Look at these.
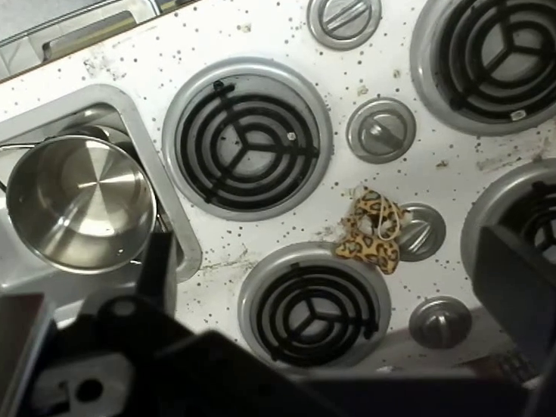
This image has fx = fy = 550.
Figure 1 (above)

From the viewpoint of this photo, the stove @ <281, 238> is 47.1 cm away.
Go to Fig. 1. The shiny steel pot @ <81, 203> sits 48.5 cm from the camera.
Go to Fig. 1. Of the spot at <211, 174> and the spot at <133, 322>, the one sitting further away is the spot at <211, 174>.
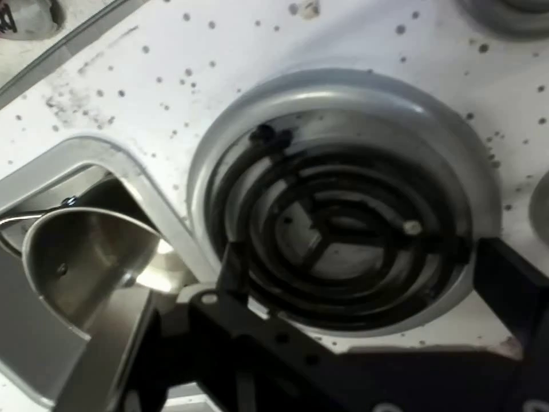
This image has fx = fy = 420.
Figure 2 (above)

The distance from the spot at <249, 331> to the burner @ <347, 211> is 8.6 cm.
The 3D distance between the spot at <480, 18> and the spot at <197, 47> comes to 10.0 cm.
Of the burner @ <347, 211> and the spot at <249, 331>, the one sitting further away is the burner @ <347, 211>.
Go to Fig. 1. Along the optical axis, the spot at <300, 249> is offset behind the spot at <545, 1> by 8.2 cm.
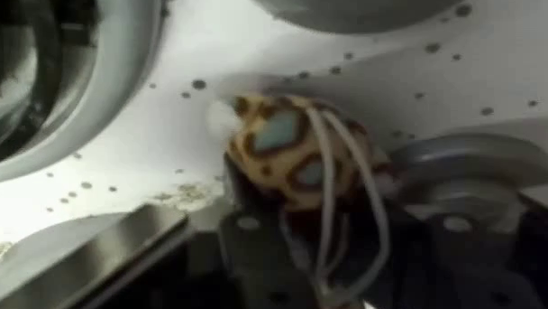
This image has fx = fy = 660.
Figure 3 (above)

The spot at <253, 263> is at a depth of 11.1 cm.
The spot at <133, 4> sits 12.1 cm from the camera.
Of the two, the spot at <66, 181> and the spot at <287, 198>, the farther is the spot at <66, 181>.
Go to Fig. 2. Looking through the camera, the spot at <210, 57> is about 16.4 cm away.
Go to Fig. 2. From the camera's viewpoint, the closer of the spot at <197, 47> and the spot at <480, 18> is the spot at <480, 18>.
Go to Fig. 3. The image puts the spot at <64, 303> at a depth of 9.8 cm.
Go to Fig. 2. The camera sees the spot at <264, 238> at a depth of 19.0 cm.
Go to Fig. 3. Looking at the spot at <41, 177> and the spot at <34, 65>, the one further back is the spot at <41, 177>.
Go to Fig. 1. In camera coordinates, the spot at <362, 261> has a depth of 48.0 cm.
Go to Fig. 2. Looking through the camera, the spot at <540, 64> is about 13.2 cm away.
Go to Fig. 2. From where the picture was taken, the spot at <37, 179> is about 22.7 cm away.
